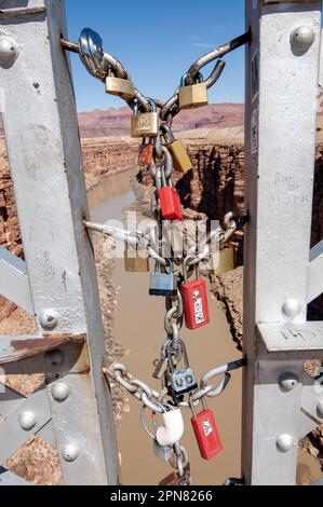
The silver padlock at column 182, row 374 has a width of 1.6 inches.
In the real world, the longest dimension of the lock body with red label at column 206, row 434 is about 3.6 inches.
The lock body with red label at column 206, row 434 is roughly 1.4 inches across.
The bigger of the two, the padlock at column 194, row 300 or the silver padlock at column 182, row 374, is the padlock.
